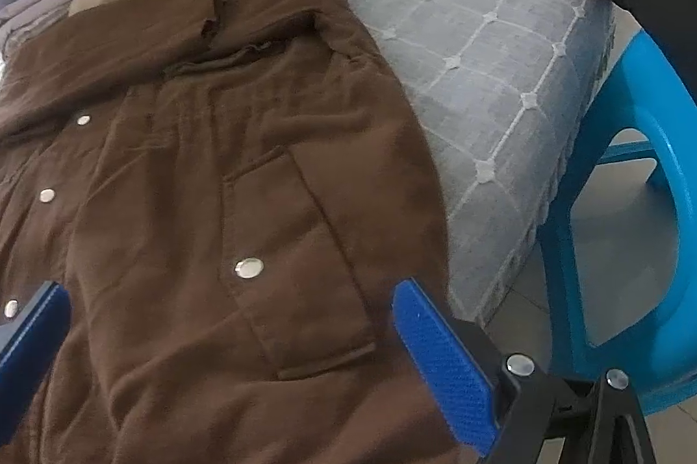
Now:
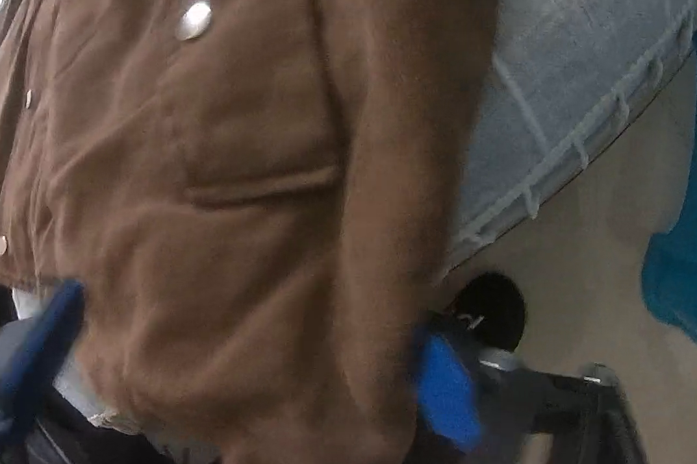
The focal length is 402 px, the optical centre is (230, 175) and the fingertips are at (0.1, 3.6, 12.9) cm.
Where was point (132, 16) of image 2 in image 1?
[174, 254]
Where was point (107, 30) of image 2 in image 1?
[151, 262]
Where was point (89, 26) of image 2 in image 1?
[126, 255]
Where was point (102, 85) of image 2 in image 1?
[160, 305]
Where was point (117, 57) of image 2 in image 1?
[169, 284]
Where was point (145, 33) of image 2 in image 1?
[191, 268]
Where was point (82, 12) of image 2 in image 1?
[112, 242]
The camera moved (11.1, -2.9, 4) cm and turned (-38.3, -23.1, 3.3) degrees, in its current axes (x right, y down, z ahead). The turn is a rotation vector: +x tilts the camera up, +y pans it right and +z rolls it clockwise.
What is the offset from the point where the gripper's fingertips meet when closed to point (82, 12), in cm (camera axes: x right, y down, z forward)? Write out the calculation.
In image 1: (112, 242)
Lens distortion: large, but it mostly cancels out here
Corrected for the turn = (112, 242) rotated by (38.3, 23.1, -3.3) degrees = (276, -45)
Shift in x = 276 - 82 = 194 px
Pixels from centre = 276 - 230 = 46 px
Depth = (focal length * move right - pixels from centre * move ahead) / shift = (402 * 11.1 - 46 * 4) / 194 = (4462.2 - 184) / 194 = 4278.2 / 194 = 22.1 cm
Right of the camera: about -9.1 cm
Down from the camera: about -10.0 cm
Offset = (right, down, depth) - fingertips = (-9.1, -10.0, 22.1) - (0.1, 3.6, 12.9) = (-9.2, -13.6, 9.2) cm
Between the fingers? no
